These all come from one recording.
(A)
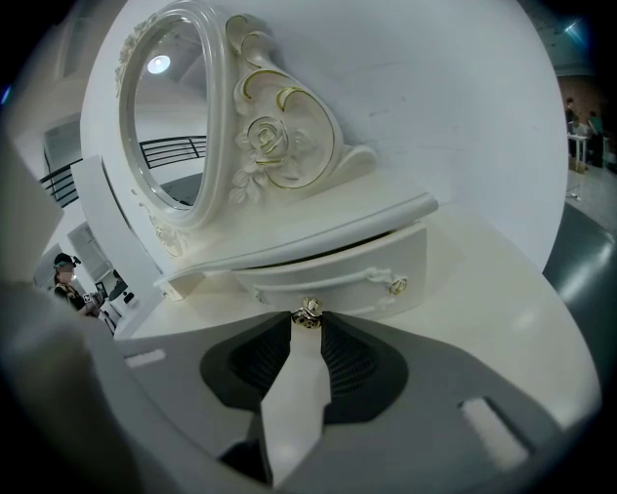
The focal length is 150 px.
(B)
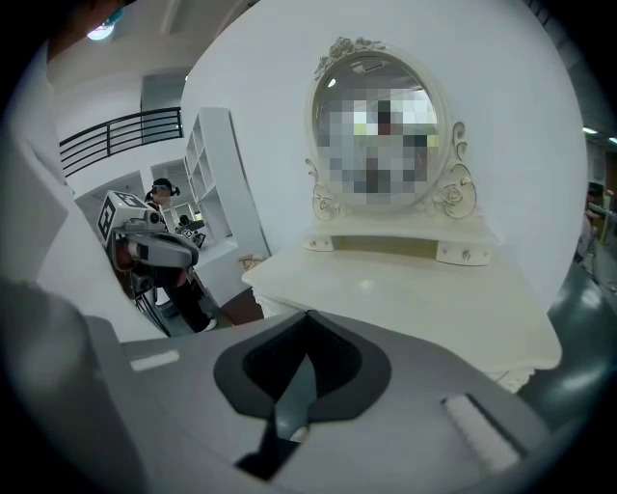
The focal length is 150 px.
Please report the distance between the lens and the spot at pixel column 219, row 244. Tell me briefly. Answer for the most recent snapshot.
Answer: That's 143.6 centimetres.
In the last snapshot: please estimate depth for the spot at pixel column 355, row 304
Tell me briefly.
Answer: Maybe 35.4 centimetres.
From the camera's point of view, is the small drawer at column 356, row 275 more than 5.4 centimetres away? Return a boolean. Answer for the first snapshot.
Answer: True
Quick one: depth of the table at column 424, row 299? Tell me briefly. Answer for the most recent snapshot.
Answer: Estimated at 29.5 centimetres.
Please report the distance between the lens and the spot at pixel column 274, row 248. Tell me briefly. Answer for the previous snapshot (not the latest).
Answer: I'd estimate 11.3 centimetres.
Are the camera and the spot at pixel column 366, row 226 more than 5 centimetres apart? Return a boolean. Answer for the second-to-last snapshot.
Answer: True
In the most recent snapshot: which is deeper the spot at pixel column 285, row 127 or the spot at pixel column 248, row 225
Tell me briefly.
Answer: It's the spot at pixel column 248, row 225.
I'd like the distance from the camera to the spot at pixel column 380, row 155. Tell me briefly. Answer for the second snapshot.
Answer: It's 49.2 centimetres away.
